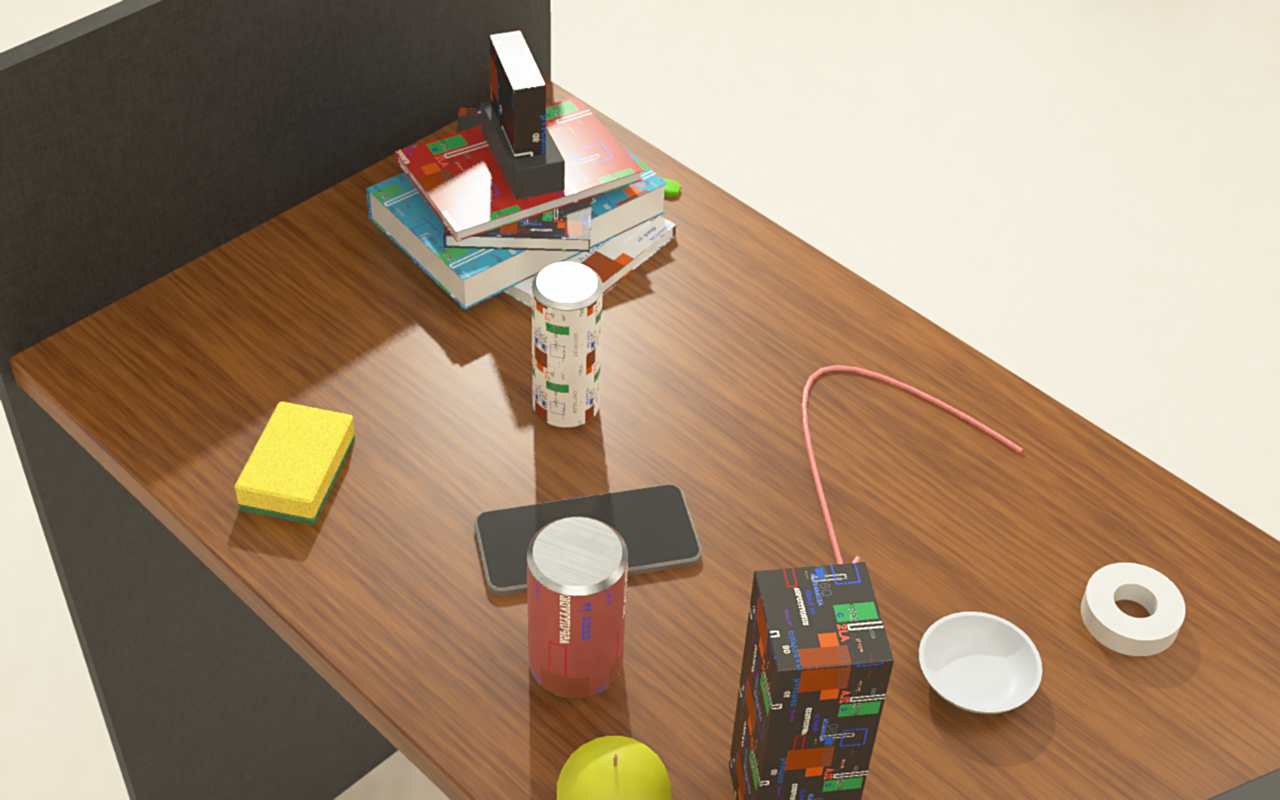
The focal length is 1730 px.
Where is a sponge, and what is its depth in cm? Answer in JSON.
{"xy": [295, 463], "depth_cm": 129.7}
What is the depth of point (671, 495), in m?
1.31
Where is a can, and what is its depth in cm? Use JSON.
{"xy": [576, 606], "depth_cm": 111.3}
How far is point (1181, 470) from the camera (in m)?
2.63
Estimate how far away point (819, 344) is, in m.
1.45
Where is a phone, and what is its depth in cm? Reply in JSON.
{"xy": [630, 512], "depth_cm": 130.0}
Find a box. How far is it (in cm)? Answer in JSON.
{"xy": [809, 685], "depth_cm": 97.6}
